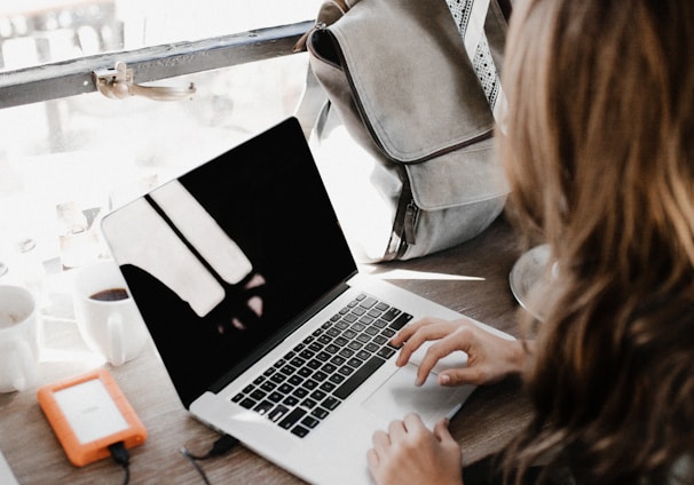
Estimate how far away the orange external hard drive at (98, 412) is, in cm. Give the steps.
Endpoints: (71, 378), (109, 455)
Real size ≈ 9.6 cm
Size in pixels = sqrt((109 - 71)^2 + (455 - 378)^2) = 86 px
Focal length ≈ 780 px
Depth = focal length * real size / size in pixels = 780 * 9.6 / 86 = 87.1 cm
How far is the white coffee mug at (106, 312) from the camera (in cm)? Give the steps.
Endpoints: (83, 266), (128, 361)
Real size ≈ 13.0 cm
Size in pixels = sqrt((128 - 83)^2 + (361 - 266)^2) = 105 px
Depth = focal length * real size / size in pixels = 780 * 13.0 / 105 = 96.6 cm
